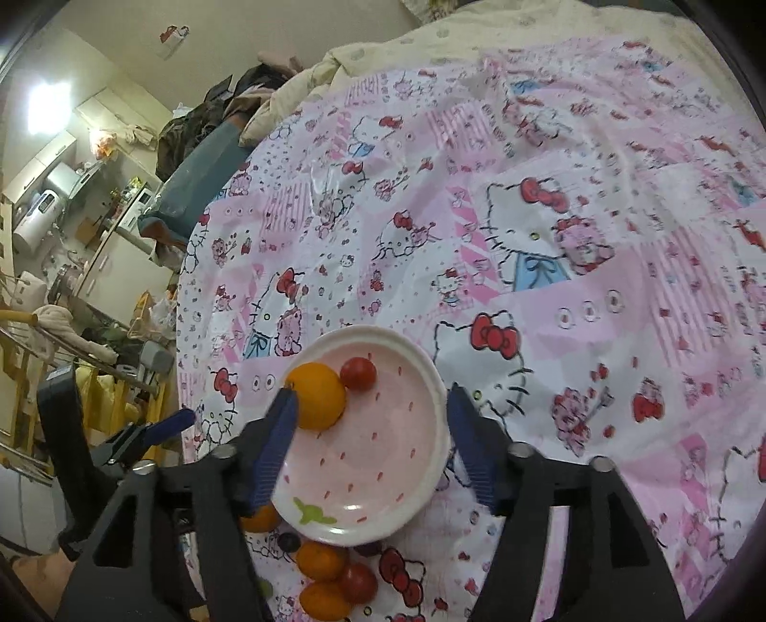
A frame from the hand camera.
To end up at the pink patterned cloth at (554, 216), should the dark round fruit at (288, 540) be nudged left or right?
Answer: Right
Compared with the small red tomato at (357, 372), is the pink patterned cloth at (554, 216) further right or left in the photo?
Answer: Right
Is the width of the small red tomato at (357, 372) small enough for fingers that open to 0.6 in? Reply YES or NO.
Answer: NO
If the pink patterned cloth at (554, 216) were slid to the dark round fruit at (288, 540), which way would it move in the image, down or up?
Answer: Down
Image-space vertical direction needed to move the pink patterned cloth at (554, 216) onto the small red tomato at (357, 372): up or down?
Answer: Down
